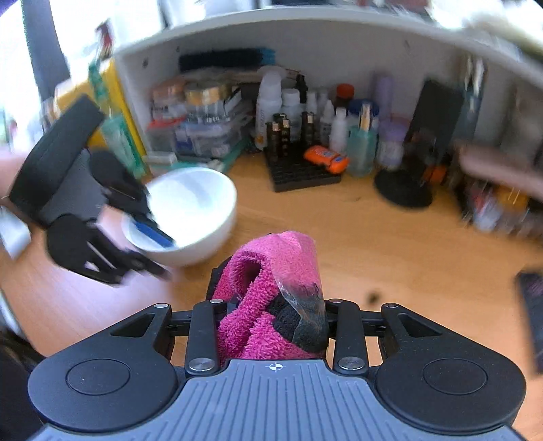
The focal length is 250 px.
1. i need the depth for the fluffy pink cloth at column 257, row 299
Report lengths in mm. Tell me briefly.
The camera is 89 mm from the fluffy pink cloth at column 257, row 299.
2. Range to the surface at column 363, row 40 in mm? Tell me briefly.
The surface at column 363, row 40 sits about 303 mm away.
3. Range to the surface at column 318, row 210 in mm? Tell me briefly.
It's roughly 324 mm from the lens.
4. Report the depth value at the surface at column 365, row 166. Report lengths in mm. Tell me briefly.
Close to 350 mm.
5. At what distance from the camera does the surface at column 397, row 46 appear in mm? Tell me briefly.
288 mm or so.
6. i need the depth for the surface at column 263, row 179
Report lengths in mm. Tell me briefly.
Depth: 374 mm.
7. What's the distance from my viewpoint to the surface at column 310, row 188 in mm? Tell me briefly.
Roughly 353 mm from the viewpoint.
